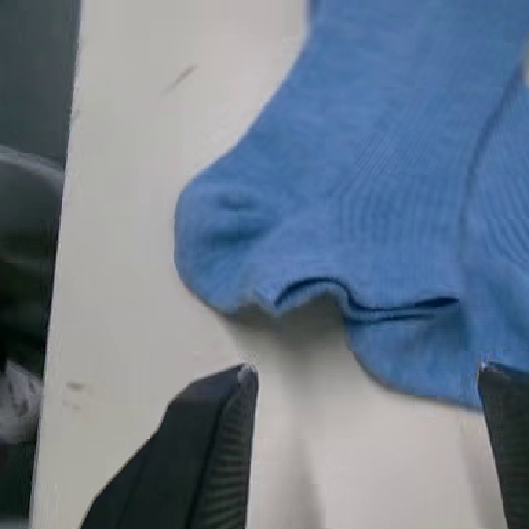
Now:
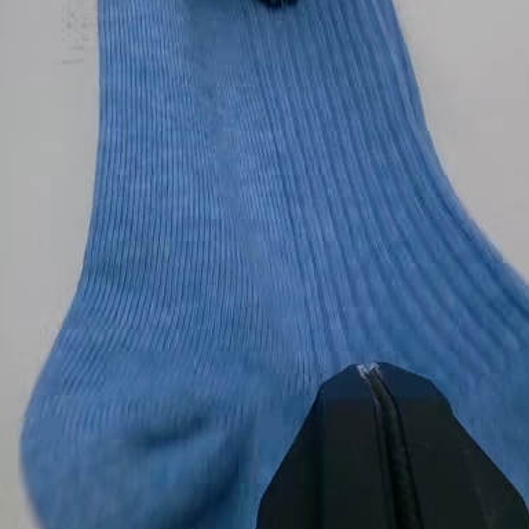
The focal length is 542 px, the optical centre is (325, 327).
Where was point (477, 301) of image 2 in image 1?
out of view
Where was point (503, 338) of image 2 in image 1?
out of view
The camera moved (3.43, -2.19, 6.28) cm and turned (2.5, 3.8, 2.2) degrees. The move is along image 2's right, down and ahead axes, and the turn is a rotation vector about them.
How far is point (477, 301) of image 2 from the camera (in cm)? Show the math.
Same point in image 1: out of view, so can't triangulate
Estimated depth ≈ 10.7 cm
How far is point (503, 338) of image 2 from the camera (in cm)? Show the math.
Same point in image 1: out of view, so can't triangulate
Estimated depth ≈ 10.2 cm
